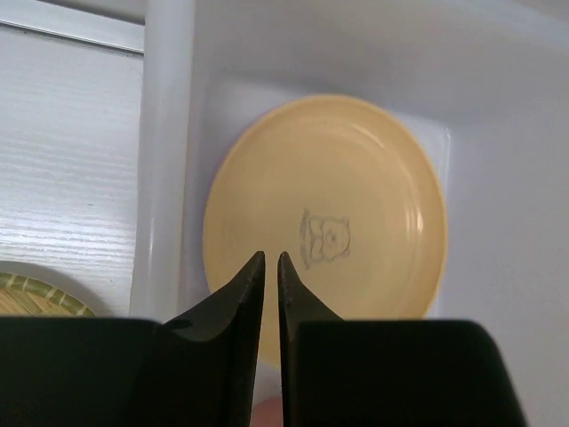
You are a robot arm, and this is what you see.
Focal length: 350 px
The point at [248, 221] is at a depth of 24.2 cm.
Comparing how far the point at [333, 32] and the point at [259, 268] are from the camera, the nearer is the point at [259, 268].
Along the camera's viewing axis, the point at [217, 317] is 8.0 cm out.
Measured point to point, the point at [148, 81] and the point at [333, 32] are 12.3 cm apart.
